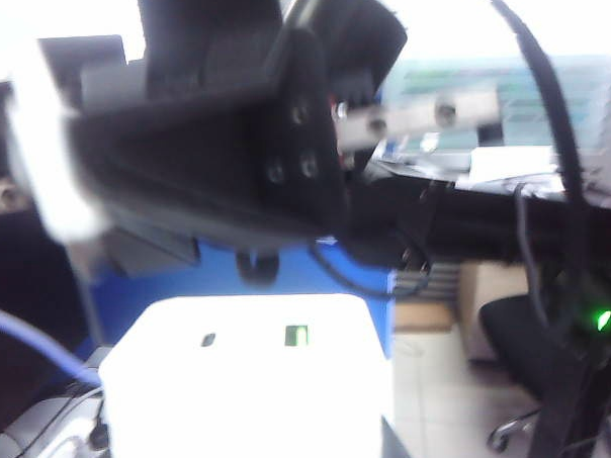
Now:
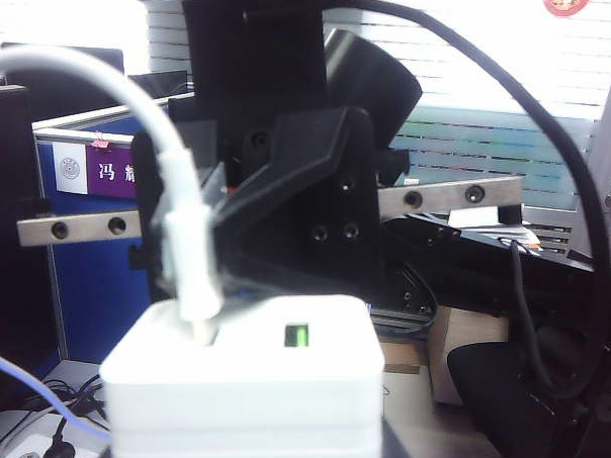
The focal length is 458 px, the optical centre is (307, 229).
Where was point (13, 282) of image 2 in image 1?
[37, 273]
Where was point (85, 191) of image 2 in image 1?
hidden
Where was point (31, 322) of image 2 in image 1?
[60, 310]
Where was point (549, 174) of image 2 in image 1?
[572, 117]
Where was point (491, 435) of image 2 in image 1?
[527, 386]
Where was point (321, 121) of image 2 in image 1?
moved
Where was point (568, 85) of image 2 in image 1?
[585, 20]
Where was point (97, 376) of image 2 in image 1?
hidden
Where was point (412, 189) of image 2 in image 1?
moved
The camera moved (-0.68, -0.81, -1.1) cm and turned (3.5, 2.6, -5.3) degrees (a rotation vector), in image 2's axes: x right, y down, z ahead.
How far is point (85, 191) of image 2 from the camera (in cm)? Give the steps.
Match in image 1: hidden, so can't triangulate
Depth by eye ≈ 78.3 cm
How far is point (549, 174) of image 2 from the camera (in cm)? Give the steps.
Match in image 1: (572, 117)
Lens distortion: small
Corrected for the turn = (572, 117) rotated by (-3.5, -2.6, 5.3) degrees = (550, 172)
Disparity in y = 172 - 174 = -2 px, too small to triangulate
Depth by eye ≈ 175.7 cm
